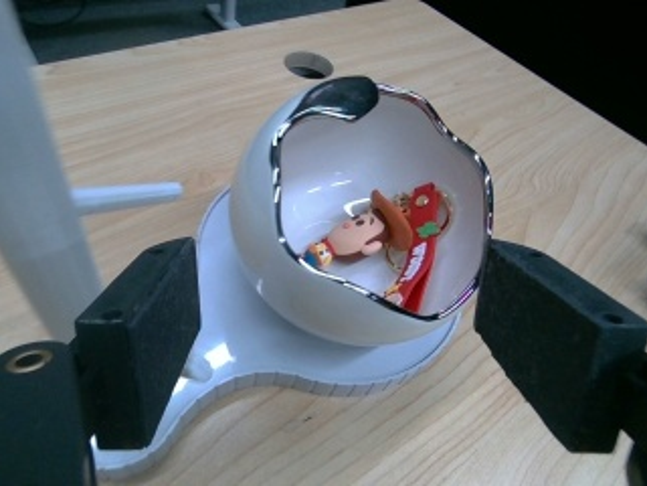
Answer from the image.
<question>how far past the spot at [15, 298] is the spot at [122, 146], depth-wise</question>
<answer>about 0.087 metres</answer>
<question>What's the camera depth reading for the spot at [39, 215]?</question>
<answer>about 0.092 metres</answer>
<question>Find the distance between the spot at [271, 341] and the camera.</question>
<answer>about 0.230 metres</answer>
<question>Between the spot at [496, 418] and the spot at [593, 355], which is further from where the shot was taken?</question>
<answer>the spot at [496, 418]</answer>
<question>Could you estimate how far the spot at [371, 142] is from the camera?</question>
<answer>about 0.259 metres</answer>
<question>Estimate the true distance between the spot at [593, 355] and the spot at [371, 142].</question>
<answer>about 0.205 metres</answer>
